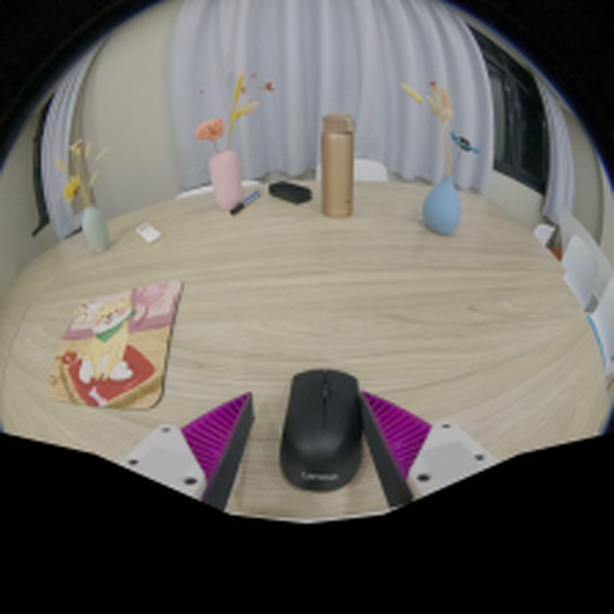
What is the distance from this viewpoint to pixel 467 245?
407 millimetres

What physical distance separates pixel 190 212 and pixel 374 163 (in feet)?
2.872

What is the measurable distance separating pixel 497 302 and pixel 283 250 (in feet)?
1.169

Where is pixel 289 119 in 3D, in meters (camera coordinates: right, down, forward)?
(-0.076, -0.780, 0.771)

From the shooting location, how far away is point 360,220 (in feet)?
1.516

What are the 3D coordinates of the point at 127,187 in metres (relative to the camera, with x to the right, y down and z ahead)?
(-0.992, -0.653, 0.902)

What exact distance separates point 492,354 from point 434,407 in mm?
116

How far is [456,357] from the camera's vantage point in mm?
224

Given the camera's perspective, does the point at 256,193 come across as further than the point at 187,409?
Yes

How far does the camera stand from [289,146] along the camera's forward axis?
2.830 ft

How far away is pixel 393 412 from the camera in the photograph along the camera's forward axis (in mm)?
124

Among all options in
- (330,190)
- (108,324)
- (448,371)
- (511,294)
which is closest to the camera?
(448,371)

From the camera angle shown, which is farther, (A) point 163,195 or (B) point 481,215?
(A) point 163,195

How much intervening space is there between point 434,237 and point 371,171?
0.758 metres

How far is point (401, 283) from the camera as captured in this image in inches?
12.39

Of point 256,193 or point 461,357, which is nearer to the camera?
point 461,357

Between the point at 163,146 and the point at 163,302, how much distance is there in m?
1.076

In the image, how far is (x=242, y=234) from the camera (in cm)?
42.6

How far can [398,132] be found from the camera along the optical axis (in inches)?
34.55

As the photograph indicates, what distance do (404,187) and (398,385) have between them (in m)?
0.693

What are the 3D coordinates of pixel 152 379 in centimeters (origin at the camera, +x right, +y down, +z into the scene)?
(-16.4, 7.8, 20.6)

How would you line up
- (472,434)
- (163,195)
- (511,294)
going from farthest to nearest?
(163,195) > (511,294) > (472,434)

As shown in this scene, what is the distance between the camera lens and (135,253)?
1.346 feet
